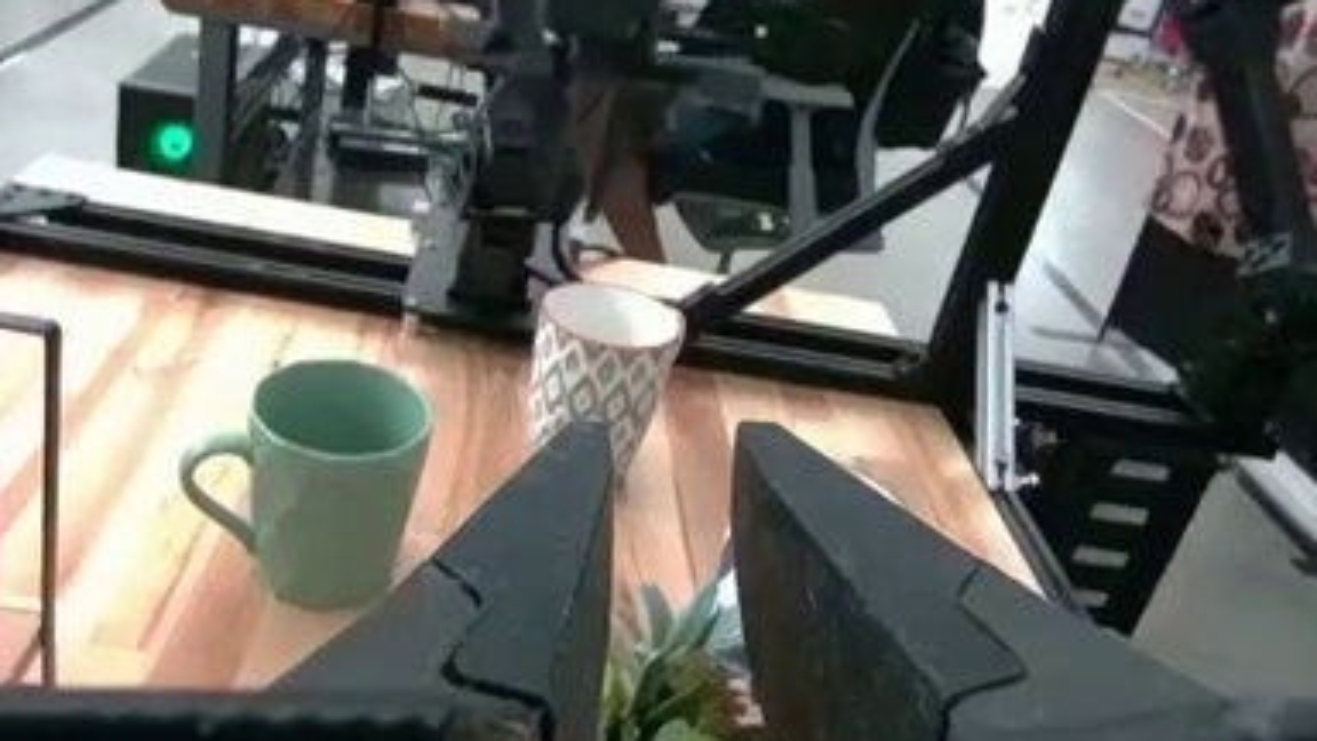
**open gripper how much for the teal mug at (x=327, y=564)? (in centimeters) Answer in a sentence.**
I'd estimate 11.1 cm.

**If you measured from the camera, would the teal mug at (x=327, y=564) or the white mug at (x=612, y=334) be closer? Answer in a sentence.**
The teal mug is closer to the camera.

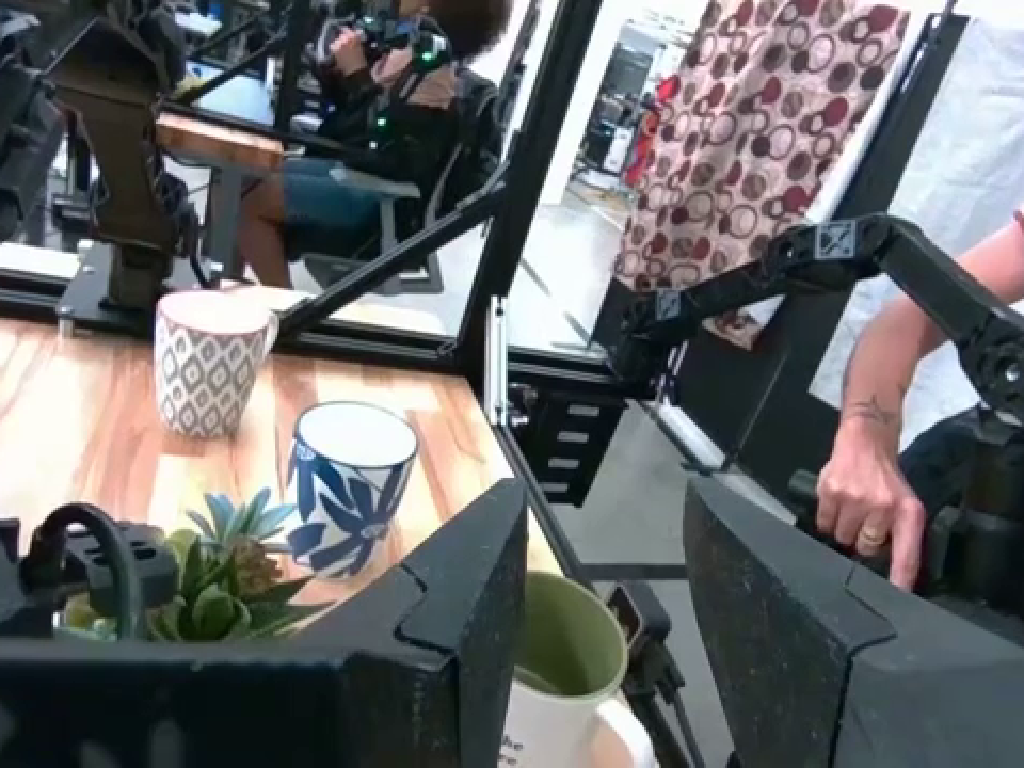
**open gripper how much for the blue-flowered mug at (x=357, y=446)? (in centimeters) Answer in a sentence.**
I'd estimate 7.3 cm.

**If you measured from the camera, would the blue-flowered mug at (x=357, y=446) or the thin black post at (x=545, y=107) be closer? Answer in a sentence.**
The blue-flowered mug is closer to the camera.

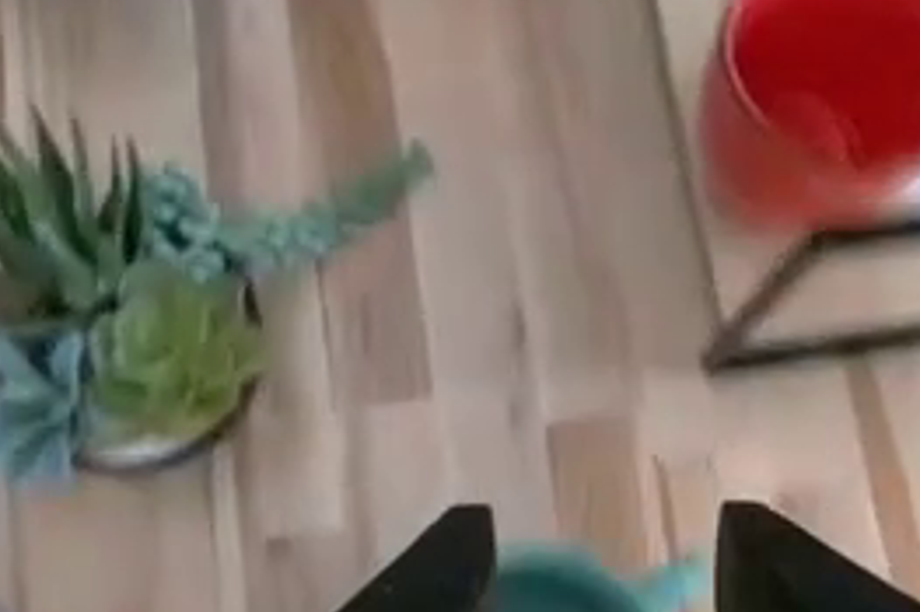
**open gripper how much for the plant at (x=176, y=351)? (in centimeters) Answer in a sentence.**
I'd estimate 6.2 cm.

